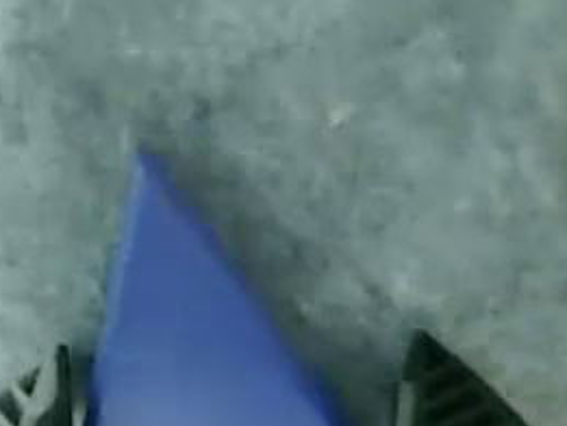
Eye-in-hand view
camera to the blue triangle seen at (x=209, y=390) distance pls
10.0 cm
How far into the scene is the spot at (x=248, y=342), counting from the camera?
9.9 cm
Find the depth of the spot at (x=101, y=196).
9.6 cm
